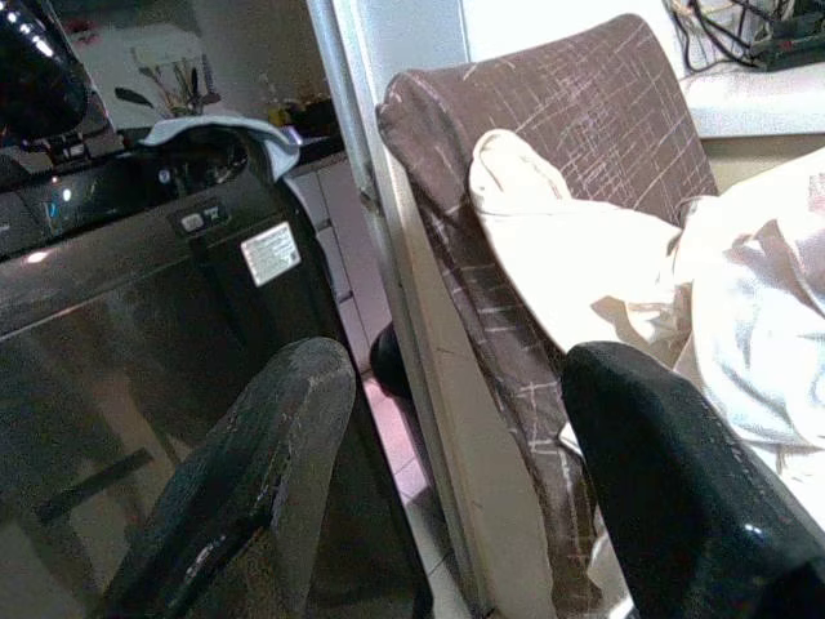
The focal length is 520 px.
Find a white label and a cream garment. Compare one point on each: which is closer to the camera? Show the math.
White label: pixel (268, 252), depth ≈ 52.6 cm
Cream garment: pixel (580, 258), depth ≈ 33.4 cm
Comparison: 33.4 < 52.6
Answer: cream garment
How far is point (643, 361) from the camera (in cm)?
8.4
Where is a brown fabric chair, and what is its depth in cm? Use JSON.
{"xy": [542, 143], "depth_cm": 38.2}
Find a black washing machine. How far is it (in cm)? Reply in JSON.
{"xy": [156, 335], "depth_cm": 46.0}
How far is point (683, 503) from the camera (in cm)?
6.3
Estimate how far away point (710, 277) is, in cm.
30.6
